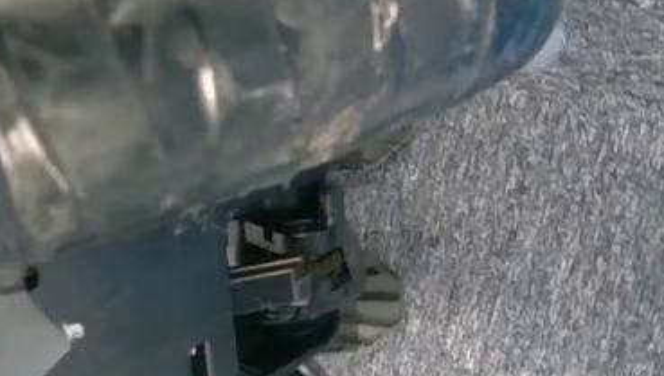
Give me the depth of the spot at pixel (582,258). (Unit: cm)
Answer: 32.1cm.
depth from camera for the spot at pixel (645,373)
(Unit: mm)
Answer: 324mm.
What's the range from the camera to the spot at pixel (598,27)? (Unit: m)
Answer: 0.302m.
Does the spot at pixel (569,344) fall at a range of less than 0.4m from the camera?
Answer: Yes.
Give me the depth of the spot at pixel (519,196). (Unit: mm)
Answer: 322mm.
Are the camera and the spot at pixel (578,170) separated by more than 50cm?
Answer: No.
